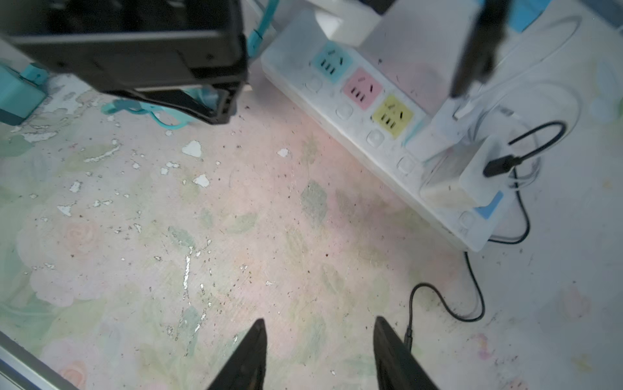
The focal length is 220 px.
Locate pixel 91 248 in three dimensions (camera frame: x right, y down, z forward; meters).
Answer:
(-0.236, 0.045, 0.231)

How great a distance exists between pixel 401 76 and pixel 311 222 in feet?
0.664

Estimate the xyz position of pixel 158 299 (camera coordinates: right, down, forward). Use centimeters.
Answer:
(-16.5, 9.6, 23.1)

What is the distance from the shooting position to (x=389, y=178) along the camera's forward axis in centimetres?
23.5

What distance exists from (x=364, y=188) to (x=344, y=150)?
4.8 centimetres

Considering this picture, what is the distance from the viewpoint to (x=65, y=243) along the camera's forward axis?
0.230m

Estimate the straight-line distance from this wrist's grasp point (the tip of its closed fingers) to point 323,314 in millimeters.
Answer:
159

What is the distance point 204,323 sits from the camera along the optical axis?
232 mm

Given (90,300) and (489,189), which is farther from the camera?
(90,300)

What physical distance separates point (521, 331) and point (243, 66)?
0.371 meters

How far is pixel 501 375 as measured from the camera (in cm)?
24.8

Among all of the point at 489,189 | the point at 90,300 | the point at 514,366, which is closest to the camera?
the point at 489,189

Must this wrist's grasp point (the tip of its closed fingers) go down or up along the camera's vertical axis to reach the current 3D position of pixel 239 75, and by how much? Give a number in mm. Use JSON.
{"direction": "up", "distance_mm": 106}

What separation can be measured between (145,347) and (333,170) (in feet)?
0.870

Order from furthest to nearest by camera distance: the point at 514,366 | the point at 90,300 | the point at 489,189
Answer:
the point at 514,366 → the point at 90,300 → the point at 489,189

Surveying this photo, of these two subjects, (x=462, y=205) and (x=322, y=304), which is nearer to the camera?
(x=462, y=205)

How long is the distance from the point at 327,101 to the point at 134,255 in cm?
25.6

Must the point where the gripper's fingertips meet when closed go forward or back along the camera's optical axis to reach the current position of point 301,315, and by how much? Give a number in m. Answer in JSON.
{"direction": "forward", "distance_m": 0.144}

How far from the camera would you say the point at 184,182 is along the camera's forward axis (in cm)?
24.3

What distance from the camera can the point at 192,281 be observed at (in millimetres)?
235

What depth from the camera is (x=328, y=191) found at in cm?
25.4

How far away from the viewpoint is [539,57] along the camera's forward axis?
286 mm

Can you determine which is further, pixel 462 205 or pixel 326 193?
pixel 326 193

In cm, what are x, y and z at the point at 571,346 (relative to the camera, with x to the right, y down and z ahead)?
(30.4, 15.9, 25.7)

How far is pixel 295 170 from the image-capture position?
253mm

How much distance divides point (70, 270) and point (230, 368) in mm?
280

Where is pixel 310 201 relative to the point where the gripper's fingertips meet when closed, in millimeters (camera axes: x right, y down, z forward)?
(-6, -51, 156)
